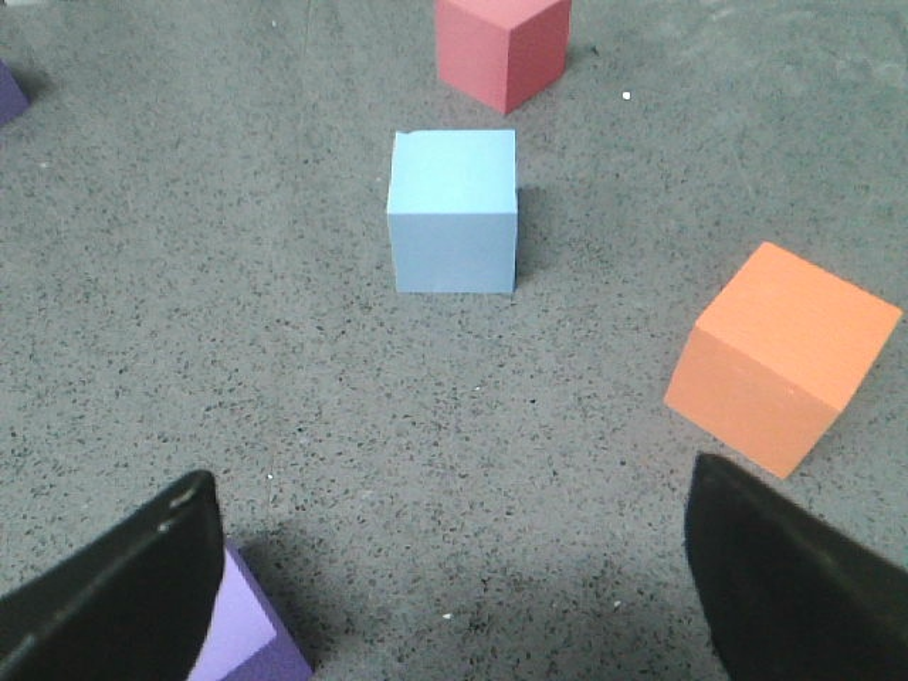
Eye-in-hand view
Question: Looking through the back of a transparency of this image, is the blue block seen at column 451, row 195 on the left or right of the purple textured cube seen at column 250, row 646?
Answer: Left

Question: If both were identical tools, which would look smaller to this wrist camera, the blue block seen at column 451, row 195 or the purple textured cube seen at column 250, row 646?
Answer: The blue block

Question: If this photo were mirrored left-to-right, would the orange cube seen at column 781, row 351 then appear to the left of the purple textured cube seen at column 250, row 646?
Answer: Yes

Question: Excluding the object nearer the right edge of the view, which one remains, the blue block seen at column 451, row 195 or the orange cube seen at column 781, row 351?
Answer: The blue block

Question: Which direction should the purple textured cube seen at column 250, row 646 be pushed, away from the camera or toward the camera, so it ends up the same distance from the lens as the blue block seen at column 451, row 195?
Answer: Away from the camera

Question: Turn the image upside down: which of the purple textured cube seen at column 250, row 646 or the orange cube seen at column 781, row 351 would now appear higher?
Answer: The purple textured cube

